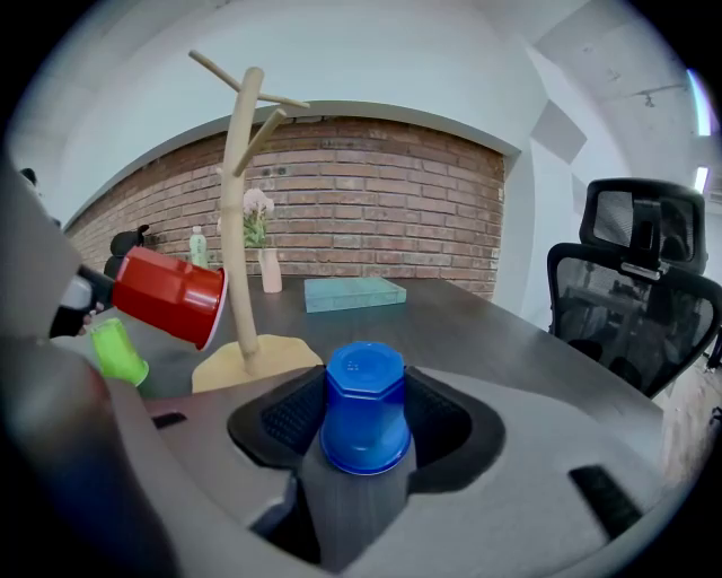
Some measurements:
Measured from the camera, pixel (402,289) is 44.0cm away.
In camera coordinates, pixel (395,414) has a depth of 9.4cm.
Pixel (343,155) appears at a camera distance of 59.6cm.
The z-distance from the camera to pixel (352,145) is 58.7cm.
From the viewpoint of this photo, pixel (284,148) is 56.7cm away.
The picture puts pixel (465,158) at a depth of 61.8cm.
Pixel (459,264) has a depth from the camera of 74.2cm.
